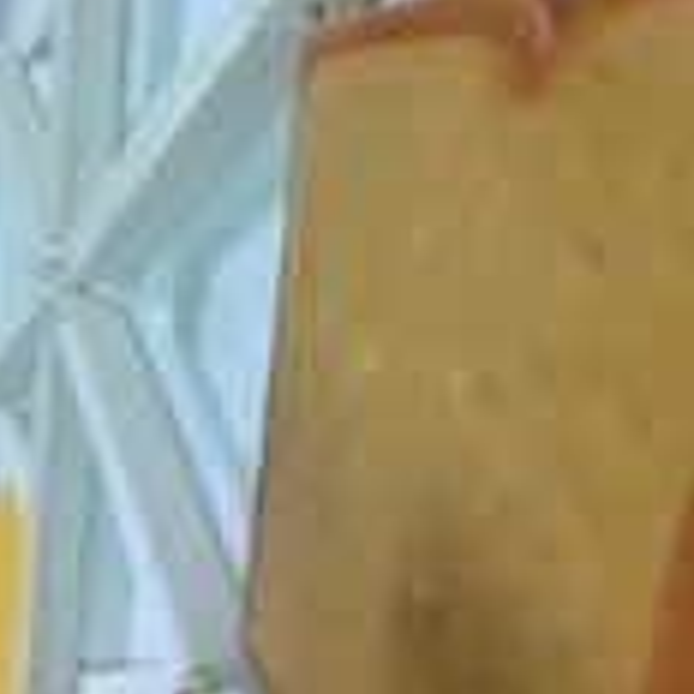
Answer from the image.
Now find how far the surface at (451, 122) is from the tray dividers located at (116, 290).
10.9 cm.
Now find how far the surface at (176, 26) is from the surface at (421, 355).
11.0 cm.
Now find how far the surface at (463, 116) is from the surface at (445, 457).
2.7 cm.
Now find how far the surface at (338, 643) is from the surface at (355, 212).
4.3 cm.
From where this photo was taken, how far away is the tray dividers located at (116, 290)?
16.9 cm.
If I'm looking through this camera, how far away is the surface at (463, 116)?
7.1 cm.
How far is the surface at (338, 643) from where the picture was taken?
8.9 cm.
